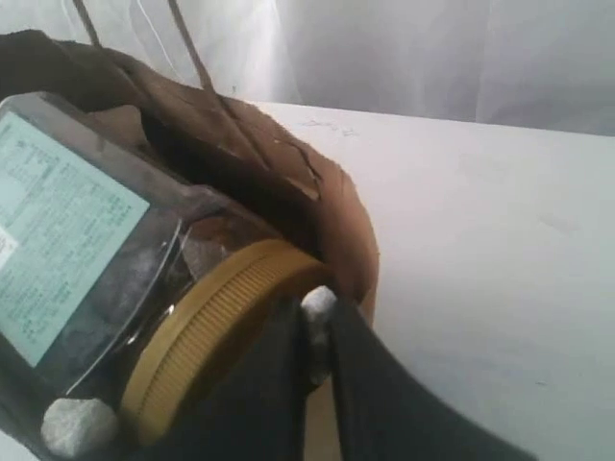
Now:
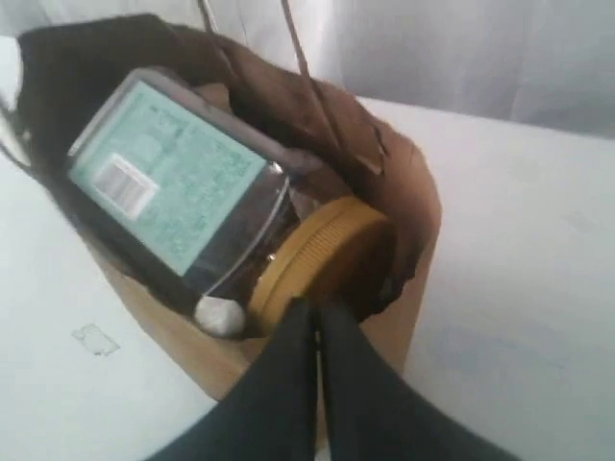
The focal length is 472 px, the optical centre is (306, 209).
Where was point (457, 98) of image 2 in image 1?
[418, 101]
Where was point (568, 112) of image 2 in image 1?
[533, 108]
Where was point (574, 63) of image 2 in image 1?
[534, 56]
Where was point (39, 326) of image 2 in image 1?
out of view
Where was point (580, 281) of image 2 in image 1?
[560, 290]
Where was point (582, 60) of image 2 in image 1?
[543, 53]
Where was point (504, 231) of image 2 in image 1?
[474, 241]
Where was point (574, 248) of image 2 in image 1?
[550, 254]
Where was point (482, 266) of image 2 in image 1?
[454, 281]
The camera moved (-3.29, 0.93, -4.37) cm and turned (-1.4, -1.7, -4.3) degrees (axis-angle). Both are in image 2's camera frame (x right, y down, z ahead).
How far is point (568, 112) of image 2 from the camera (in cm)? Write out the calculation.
Same point in image 1: (533, 108)
Lens distortion: small
Corrected for the turn = (533, 108) rotated by (1.4, 1.7, 4.3) degrees = (559, 112)
Shift in x = 559 - 568 = -9 px, too small to triangulate
Depth by eye ≈ 60.8 cm
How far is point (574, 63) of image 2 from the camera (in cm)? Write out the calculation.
Same point in image 1: (534, 56)
Lens distortion: small
Corrected for the turn = (534, 56) rotated by (1.4, 1.7, 4.3) degrees = (565, 59)
Shift in x = 565 - 574 = -9 px, too small to triangulate
Depth by eye ≈ 55.6 cm
